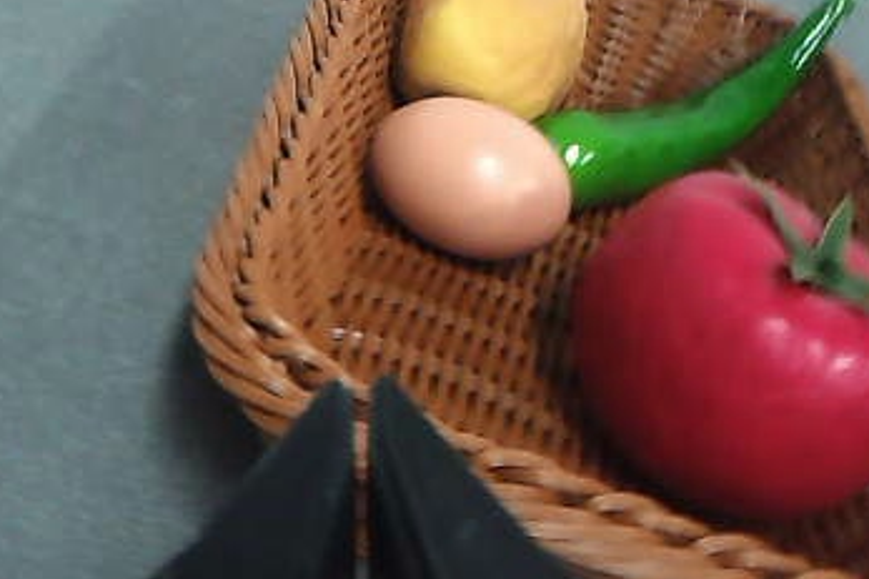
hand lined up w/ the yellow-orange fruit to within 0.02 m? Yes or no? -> no
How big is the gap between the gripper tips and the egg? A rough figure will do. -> 0.19 m
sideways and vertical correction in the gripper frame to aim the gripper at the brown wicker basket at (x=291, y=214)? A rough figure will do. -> left: 0.02 m, down: 0.03 m
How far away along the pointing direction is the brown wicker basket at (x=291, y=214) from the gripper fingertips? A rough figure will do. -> 0.13 m
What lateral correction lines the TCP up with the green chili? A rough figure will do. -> right: 0.11 m
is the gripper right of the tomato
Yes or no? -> no
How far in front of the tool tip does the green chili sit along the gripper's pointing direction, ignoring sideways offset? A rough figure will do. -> 0.26 m
